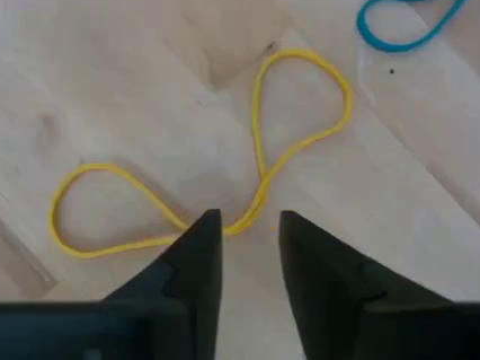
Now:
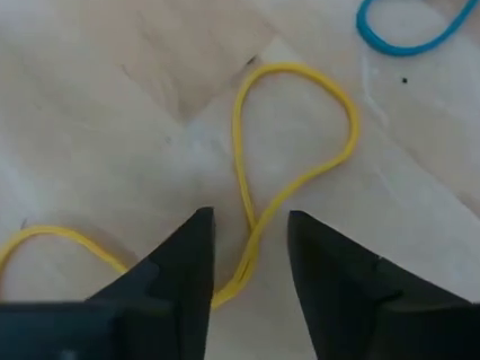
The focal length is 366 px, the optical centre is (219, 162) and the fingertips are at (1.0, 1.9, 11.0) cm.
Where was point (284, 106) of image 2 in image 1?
[294, 84]
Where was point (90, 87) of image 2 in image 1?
[140, 58]
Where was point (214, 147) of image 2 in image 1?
[236, 112]
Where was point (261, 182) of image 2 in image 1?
[273, 141]
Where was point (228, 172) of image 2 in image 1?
[246, 132]
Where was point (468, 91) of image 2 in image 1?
[442, 84]
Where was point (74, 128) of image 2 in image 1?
[126, 89]
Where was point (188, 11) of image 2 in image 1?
[222, 2]
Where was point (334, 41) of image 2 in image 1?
[337, 35]
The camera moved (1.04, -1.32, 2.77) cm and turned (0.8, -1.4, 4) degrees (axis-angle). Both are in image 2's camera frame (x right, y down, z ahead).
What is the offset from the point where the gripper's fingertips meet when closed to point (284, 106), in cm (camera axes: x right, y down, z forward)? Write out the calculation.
Same point in image 1: (294, 84)
Lens distortion: small
Corrected for the turn = (294, 84) rotated by (-0.8, 1.4, -4) degrees = (298, 84)
Shift in y = 84 - 106 = -22 px
Pixels from centre = 84 - 162 = -78 px
Depth = (focal length · move down - pixels from centre · move ahead) / shift = (366 · (-1.32) - (-78) · 2.77) / (-22) = (-483.12 - (-216.06)) / (-22) = -267.06 / (-22) = 12.1 cm
Right of the camera = (x - centre x) · depth / focal length = (284 - 219) · 12.1 / 366 = 2.1 cm
Down from the camera = (y - centre y) · depth / focal length = (106 - 162) · 12.1 / 366 = -1.9 cm
Offset = (right, down, depth) - fingertips = (2.1, -1.9, 12.1) - (1.0, 1.9, 11.0) = (1.1, -3.8, 1.1) cm
Between the fingers? no
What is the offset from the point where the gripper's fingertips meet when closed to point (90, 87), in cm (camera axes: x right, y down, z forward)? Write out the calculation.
Same point in image 1: (140, 58)
Lens distortion: small
Corrected for the turn = (140, 58) rotated by (-0.8, 1.4, -4) degrees = (143, 69)
Shift in x = 143 - 90 = 53 px
Pixels from centre = 143 - 219 = -76 px
Depth = (focal length · move right - pixels from centre · move ahead) / shift = (366 · 1.04 - (-76) · 2.77) / 53 = (380.64 - (-210.52)) / 53 = 591.16 / 53 = 11.2 cm
Right of the camera = (x - centre x) · depth / focal length = (90 - 219) · 11.2 / 366 = -3.9 cm
Down from the camera = (y - centre y) · depth / focal length = (87 - 162) · 11.2 / 366 = -2.3 cm
Offset = (right, down, depth) - fingertips = (-3.9, -2.3, 11.2) - (1.0, 1.9, 11.0) = (-4.9, -4.2, 0.2) cm
Between the fingers? no
